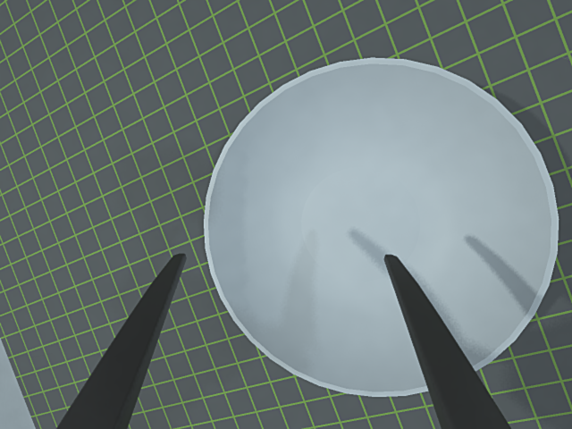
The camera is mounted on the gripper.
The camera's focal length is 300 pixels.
Prompt: Could you estimate how far the spot at pixel (66,19) is from the camera in millimetres?
Response: 255 mm.

Prompt: What's the camera depth reading for the bowl @ (366,198) in millimetres?
Response: 208 mm.

Prompt: How far away does the spot at pixel (239,164) sit from the point where this was shot in millimetres?
Response: 192 mm.

Prompt: Looking at this photo, what's the depth of the spot at pixel (483,254) in millimetres?
Response: 178 mm.

Prompt: How far does the spot at pixel (66,19) sit from the bowl @ (366,198) in millimetres?
Response: 290 mm.

Prompt: Of the two, the spot at pixel (53,336) and the spot at pixel (155,160), which one is farther back?
Response: The spot at pixel (53,336).

